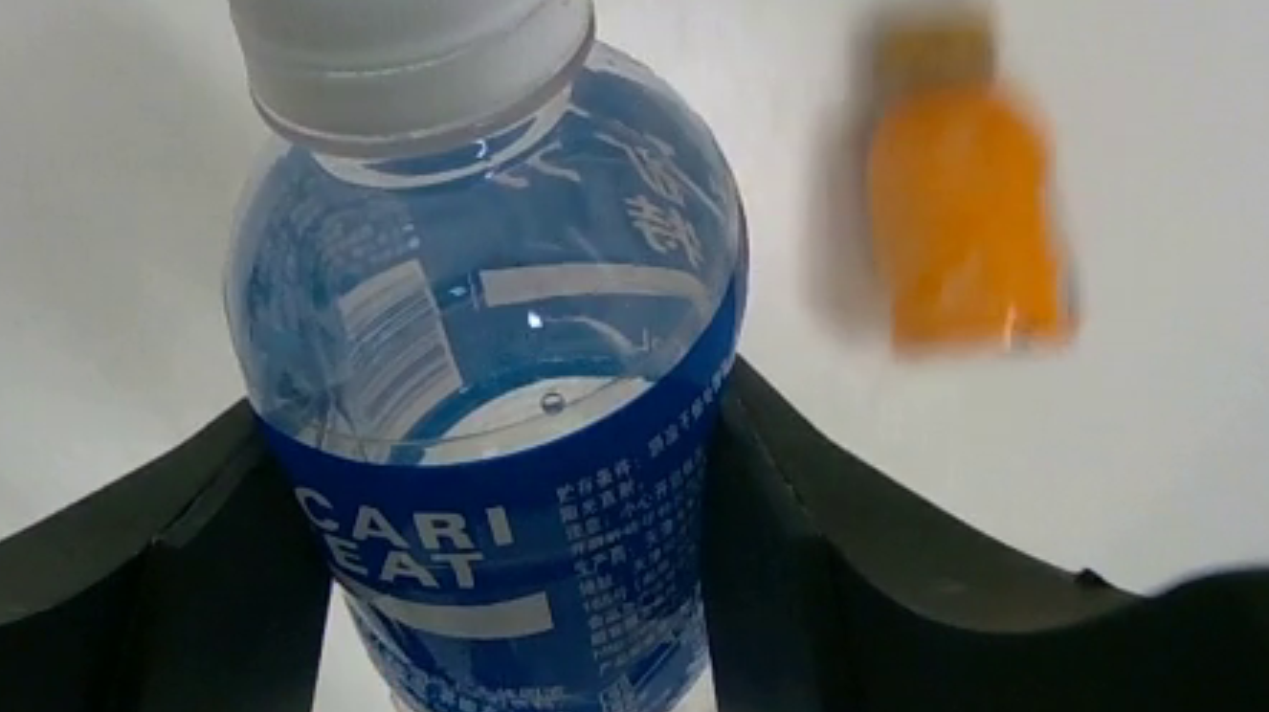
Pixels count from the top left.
Reading the scene left to right like a line of text, which comes first, the blue bottle at (480, 274) or the orange bottle at (960, 219)?
Answer:
the blue bottle
Imagine a barrier running down the left edge of the frame. Which would be nearer to it sideways, the orange bottle at (960, 219) or the blue bottle at (480, 274)?
Answer:
the blue bottle
